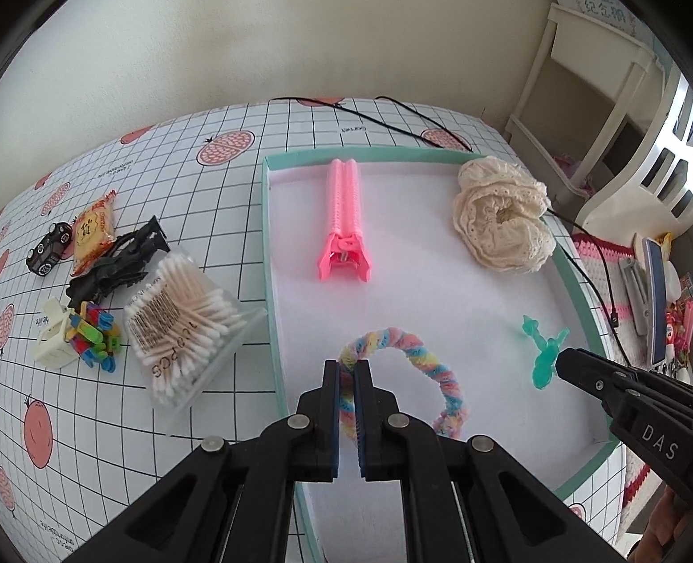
Q: Say which is nearer to the lens: pixel 322,181 or pixel 231,465.
A: pixel 231,465
Q: what is distance of pixel 138,144 to the camera
Measure in centimeters.
A: 27.3 cm
Q: Which of pixel 292,465 and pixel 223,301 is at the front, depth-wise?
A: pixel 292,465
Q: How far away from the viewer does pixel 139,454 sit in centimeters?
A: 11.0 cm
Q: How far would I have to move to get from pixel 322,181 to pixel 223,301 in a straight line in centimeters?
A: 13.7 cm
Q: Distance from camera to pixel 138,302: does it exceed 30 cm?
A: nope
